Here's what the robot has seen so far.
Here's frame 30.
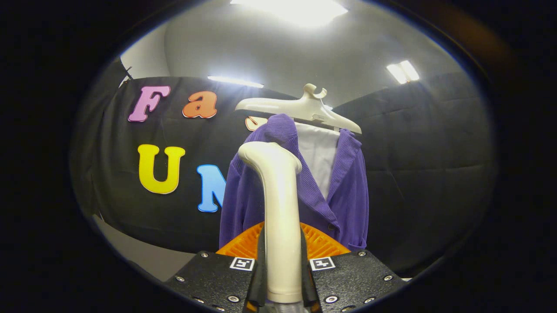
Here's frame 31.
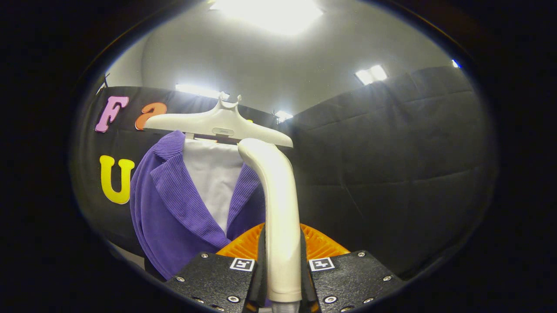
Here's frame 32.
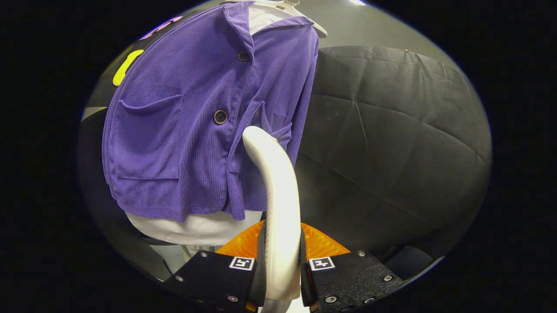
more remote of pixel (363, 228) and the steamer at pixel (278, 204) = Pixel (363, 228)
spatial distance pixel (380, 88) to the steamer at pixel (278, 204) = 678 millimeters
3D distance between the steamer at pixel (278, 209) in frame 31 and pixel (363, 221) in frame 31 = 571 millimeters
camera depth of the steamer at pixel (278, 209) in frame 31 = 111 millimeters
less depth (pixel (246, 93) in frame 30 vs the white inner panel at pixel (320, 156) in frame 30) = The white inner panel at pixel (320, 156) in frame 30
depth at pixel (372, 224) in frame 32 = 429 millimeters
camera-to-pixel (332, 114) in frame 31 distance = 721 millimeters
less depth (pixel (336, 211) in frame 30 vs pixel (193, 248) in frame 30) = Pixel (336, 211) in frame 30
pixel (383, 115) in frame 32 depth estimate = 433 millimeters
